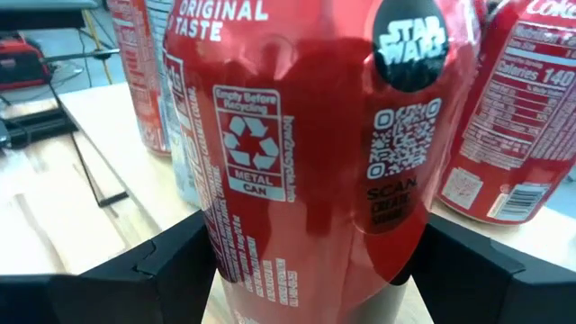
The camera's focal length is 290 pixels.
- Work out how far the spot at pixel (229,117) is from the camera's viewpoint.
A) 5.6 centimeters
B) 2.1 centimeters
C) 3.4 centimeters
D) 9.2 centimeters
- A
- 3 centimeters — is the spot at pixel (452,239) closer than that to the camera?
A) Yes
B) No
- B
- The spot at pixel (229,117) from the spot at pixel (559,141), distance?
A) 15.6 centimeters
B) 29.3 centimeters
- A
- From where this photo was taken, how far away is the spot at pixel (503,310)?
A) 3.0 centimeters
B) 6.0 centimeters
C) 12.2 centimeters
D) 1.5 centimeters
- B
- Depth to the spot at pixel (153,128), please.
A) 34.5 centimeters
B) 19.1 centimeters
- B
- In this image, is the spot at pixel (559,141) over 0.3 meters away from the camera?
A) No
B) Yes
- A
